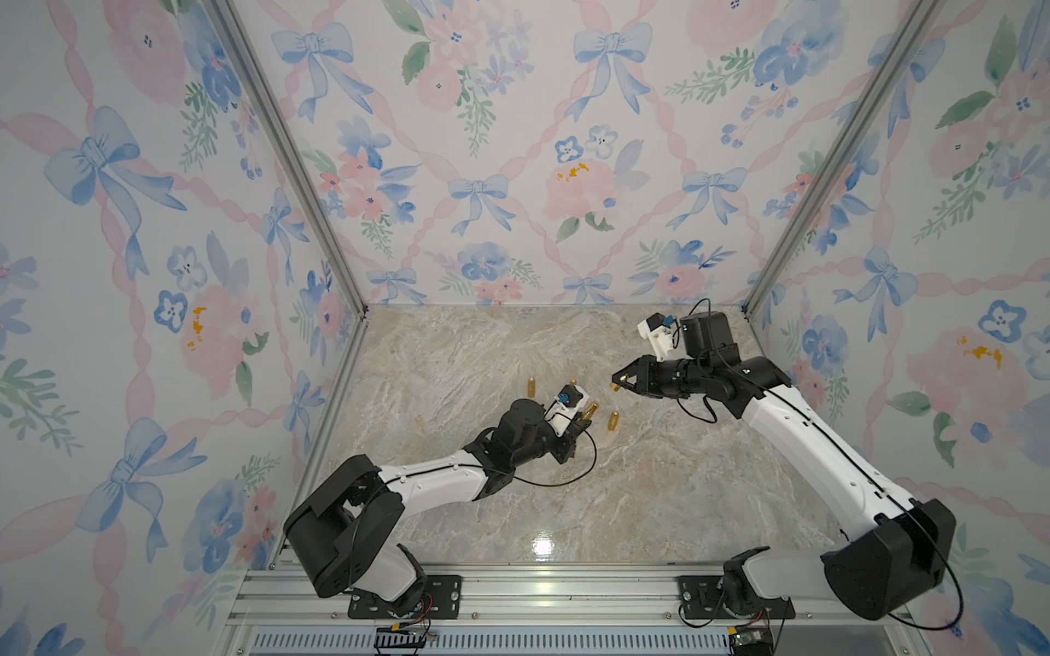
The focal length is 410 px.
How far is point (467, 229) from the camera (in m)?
1.067
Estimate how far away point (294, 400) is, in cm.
93.8
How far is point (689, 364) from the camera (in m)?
0.652
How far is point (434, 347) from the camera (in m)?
1.137
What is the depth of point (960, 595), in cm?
39.8
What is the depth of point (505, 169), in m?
0.946
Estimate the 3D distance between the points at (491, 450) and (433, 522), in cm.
28.2
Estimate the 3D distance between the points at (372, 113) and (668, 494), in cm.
102.2
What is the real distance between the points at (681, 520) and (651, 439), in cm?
18.6
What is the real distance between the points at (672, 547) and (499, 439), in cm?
44.2
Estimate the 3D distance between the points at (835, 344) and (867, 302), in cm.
12.5
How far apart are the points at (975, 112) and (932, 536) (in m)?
0.668
